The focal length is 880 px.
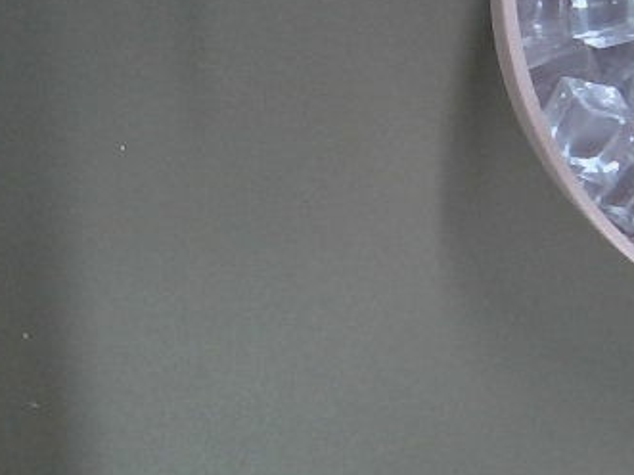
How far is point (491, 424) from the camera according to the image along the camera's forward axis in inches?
13.25

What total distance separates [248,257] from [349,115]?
0.063 meters

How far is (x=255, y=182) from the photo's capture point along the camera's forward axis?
31.7 centimetres

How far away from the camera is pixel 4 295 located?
315mm

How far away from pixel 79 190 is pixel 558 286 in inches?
7.04

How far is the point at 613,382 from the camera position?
0.339m

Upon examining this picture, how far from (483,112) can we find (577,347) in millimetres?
97

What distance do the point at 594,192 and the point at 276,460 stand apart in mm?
155

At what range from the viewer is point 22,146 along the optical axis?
0.308 metres

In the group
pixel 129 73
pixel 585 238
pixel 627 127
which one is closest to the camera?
pixel 627 127

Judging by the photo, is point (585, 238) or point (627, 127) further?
point (585, 238)

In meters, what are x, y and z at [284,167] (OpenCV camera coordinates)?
(-0.012, -0.025, 0.317)

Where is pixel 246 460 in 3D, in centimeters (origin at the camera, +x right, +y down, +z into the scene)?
(-2.6, 8.3, 33.0)

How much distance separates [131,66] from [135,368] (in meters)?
0.108

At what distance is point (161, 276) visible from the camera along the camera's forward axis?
12.54 inches

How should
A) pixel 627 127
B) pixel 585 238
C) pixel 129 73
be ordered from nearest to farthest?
1. pixel 627 127
2. pixel 129 73
3. pixel 585 238

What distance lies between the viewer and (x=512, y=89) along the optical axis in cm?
23.4

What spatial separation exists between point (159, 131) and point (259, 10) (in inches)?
2.16

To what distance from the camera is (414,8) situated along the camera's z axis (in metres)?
0.313

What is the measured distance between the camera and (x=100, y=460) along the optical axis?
325 millimetres

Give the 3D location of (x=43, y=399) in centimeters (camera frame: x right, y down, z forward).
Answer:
(-9.8, 5.8, 32.0)

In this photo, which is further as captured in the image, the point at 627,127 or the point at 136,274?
the point at 136,274

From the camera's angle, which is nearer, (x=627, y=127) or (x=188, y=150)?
(x=627, y=127)
